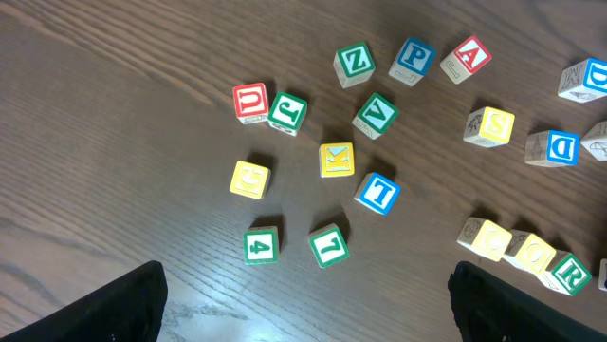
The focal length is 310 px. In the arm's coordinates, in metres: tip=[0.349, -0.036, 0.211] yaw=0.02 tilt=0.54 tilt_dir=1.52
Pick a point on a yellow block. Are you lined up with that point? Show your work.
Yellow block: at (251, 175)
Where the gripper would land: (294, 222)
Gap right in the picture: about -0.040 m
Gap up in the picture: about 0.046 m
Picture right, in the arm's axes = (cos(yaw), sin(yaw)) = (cos(0.02), sin(0.02)) = (1.000, 0.020)
Picture up, in the arm's axes = (-sin(yaw), cos(yaw)) = (-0.020, 1.000)
Move = gap right * picture right + gap up * picture up = -0.040 * (1.000, 0.020) + 0.046 * (-0.020, 1.000) = (-0.041, 0.045) m
Target = tip + move = (0.349, -0.036) + (-0.041, 0.045) = (0.308, 0.009) m
Length of the move = sqrt((-0.041)^2 + 0.045^2) = 0.061 m
Lined up (within 0.02 m)? 0.061 >= 0.02, so no
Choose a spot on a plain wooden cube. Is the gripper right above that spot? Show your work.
Plain wooden cube: at (484, 237)
Where the gripper would land: (294, 222)
Gap right in the picture: about 0.177 m
Gap up in the picture: about -0.011 m
Picture right, in the arm's axes = (cos(yaw), sin(yaw)) = (cos(0.02), sin(0.02)) = (1.000, 0.020)
Picture up, in the arm's axes = (-sin(yaw), cos(yaw)) = (-0.020, 1.000)
Move = gap right * picture right + gap up * picture up = 0.177 * (1.000, 0.020) + (-0.011) * (-0.020, 1.000) = (0.177, -0.007) m
Target = tip + move = (0.349, -0.036) + (0.177, -0.007) = (0.526, -0.043) m
Length of the move = sqrt(0.177^2 + (-0.007)^2) = 0.177 m
Lined up (within 0.02 m)? 0.177 >= 0.02, so no
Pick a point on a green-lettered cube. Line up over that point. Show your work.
Green-lettered cube: at (377, 113)
Where the gripper would land: (294, 222)
Gap right in the picture: about 0.077 m
Gap up in the picture: about 0.105 m
Picture right, in the arm's axes = (cos(yaw), sin(yaw)) = (cos(0.02), sin(0.02)) = (1.000, 0.020)
Picture up, in the arm's axes = (-sin(yaw), cos(yaw)) = (-0.020, 1.000)
Move = gap right * picture right + gap up * picture up = 0.077 * (1.000, 0.020) + 0.105 * (-0.020, 1.000) = (0.075, 0.107) m
Target = tip + move = (0.349, -0.036) + (0.075, 0.107) = (0.424, 0.071) m
Length of the move = sqrt(0.075^2 + 0.107^2) = 0.131 m
Lined up already (within 0.02 m)? 0.131 >= 0.02, so no
